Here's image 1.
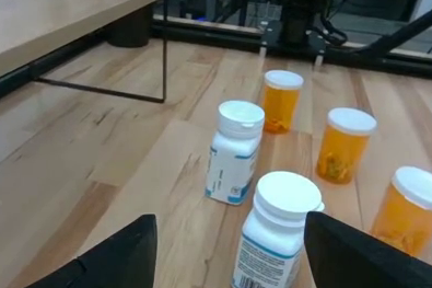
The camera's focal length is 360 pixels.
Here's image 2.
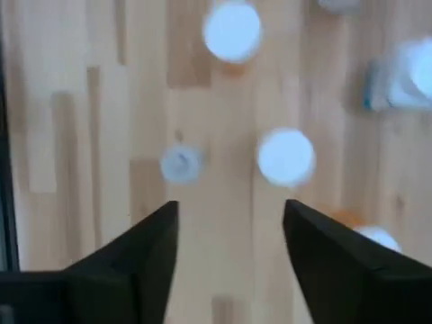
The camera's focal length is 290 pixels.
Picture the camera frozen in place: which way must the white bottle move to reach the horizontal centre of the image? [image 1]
Left.
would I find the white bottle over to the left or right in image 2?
Right.
